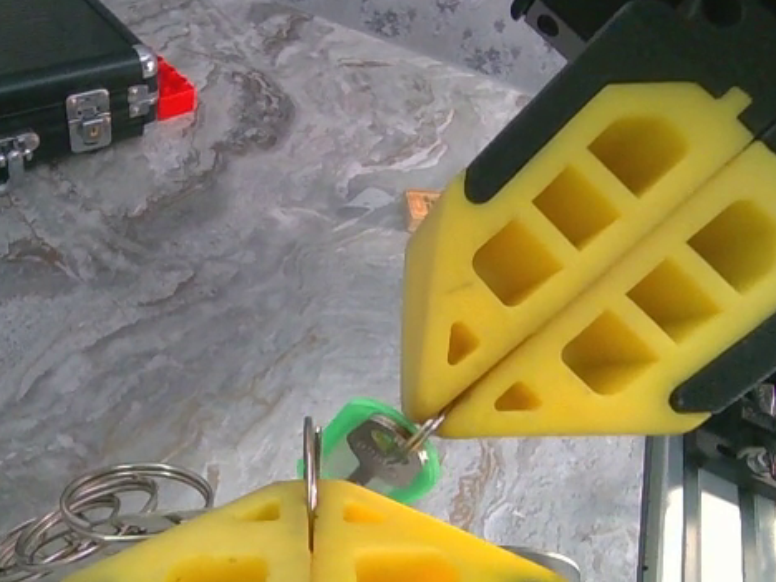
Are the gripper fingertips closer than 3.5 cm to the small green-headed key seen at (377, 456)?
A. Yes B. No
A.
